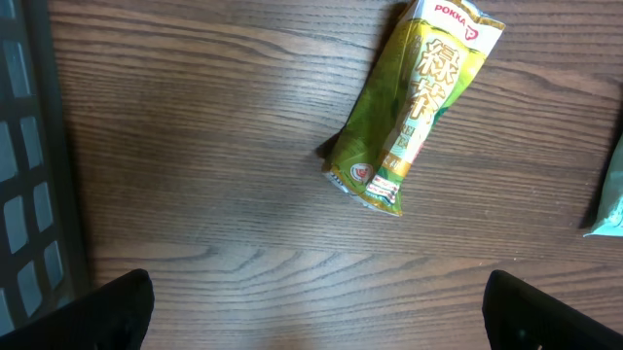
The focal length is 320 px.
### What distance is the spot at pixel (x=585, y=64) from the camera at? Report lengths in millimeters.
237 mm

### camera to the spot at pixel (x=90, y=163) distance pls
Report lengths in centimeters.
22.1 cm

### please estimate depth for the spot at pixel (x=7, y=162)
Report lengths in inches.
5.8 in

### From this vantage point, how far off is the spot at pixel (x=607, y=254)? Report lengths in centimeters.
29.2 cm

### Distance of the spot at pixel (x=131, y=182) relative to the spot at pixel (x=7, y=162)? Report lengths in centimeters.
8.3 cm

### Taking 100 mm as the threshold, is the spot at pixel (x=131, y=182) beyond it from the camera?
yes

